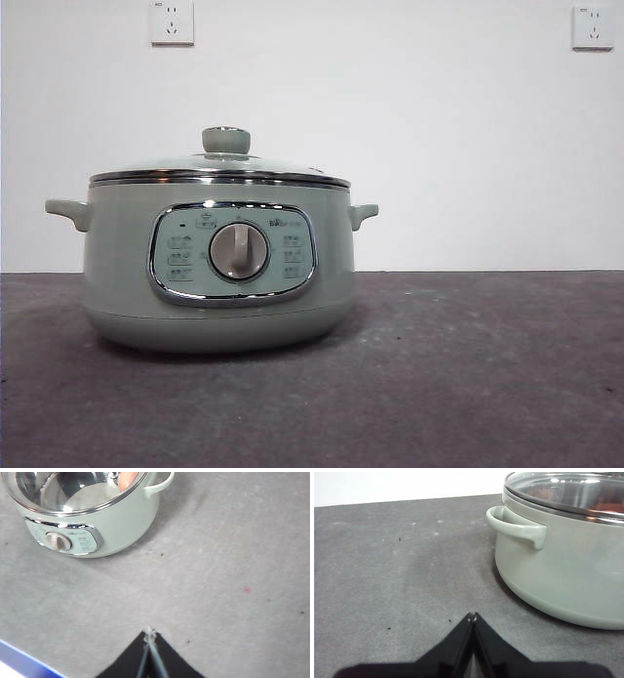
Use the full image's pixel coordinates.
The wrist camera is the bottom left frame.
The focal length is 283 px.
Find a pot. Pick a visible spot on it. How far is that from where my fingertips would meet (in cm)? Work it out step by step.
Where the fingertips would meet: pixel (151, 637), depth ≈ 13.4 cm
Pot: pixel (88, 521), depth ≈ 40.4 cm
Forward = object depth - fingertip depth = 40.4 - 13.4 = 27.0 cm
Right of the fingertips ≈ -9.0 cm
Down from the fingertips ≈ -11.4 cm
Total distance = sqrt(forward^2 + right^2 + down^2) = sqrt(27.0^2 + (-9.0)^2 + (-11.4)^2) = 30.7 cm
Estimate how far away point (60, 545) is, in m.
0.436
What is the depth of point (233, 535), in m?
0.515
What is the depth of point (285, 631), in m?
0.436
